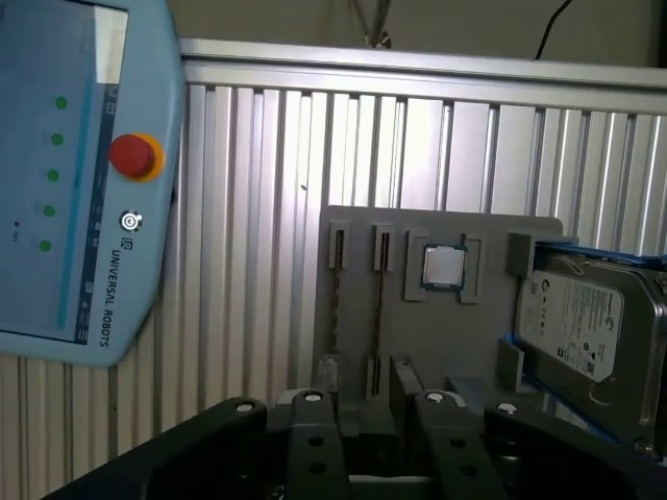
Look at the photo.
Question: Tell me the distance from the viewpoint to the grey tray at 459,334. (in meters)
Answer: 0.356

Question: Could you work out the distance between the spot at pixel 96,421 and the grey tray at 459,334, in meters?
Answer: 0.334

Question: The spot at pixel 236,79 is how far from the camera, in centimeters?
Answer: 33.6

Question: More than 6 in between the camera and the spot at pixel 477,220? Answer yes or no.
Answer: yes

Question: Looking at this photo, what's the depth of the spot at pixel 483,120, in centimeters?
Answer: 34.5

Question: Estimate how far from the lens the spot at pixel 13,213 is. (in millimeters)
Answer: 318

